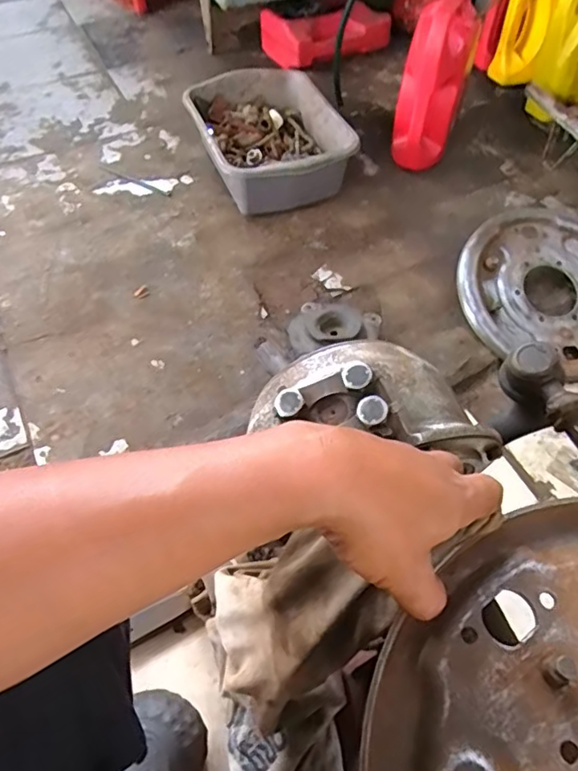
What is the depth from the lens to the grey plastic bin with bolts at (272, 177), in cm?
108.5
